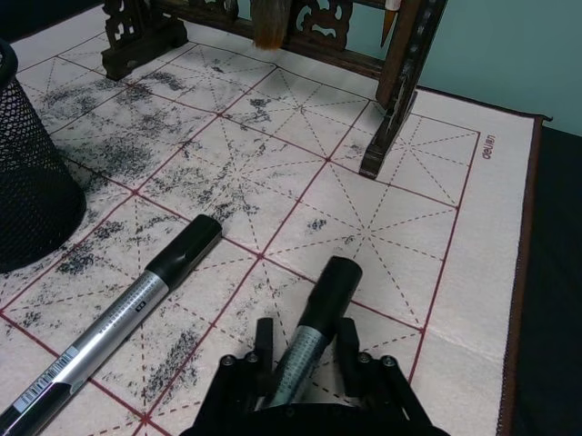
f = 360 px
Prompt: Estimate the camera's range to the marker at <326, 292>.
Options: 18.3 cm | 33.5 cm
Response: 18.3 cm

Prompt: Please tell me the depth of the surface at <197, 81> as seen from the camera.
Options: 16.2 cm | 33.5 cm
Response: 33.5 cm

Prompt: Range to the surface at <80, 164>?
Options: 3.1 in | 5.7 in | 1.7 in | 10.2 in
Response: 10.2 in

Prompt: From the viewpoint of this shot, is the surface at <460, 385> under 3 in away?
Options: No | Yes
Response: No

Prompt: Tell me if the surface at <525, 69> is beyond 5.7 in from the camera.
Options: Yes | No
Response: Yes

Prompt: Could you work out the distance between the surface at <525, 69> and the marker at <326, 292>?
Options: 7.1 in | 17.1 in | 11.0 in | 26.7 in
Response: 11.0 in

